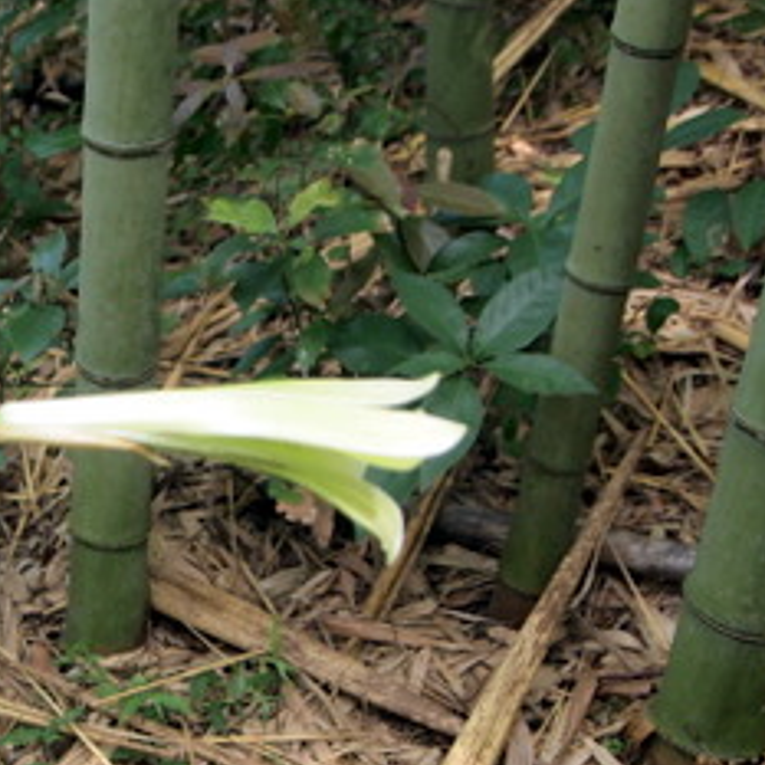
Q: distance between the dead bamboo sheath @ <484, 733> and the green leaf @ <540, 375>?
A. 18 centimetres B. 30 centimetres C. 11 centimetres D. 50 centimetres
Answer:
B. 30 centimetres
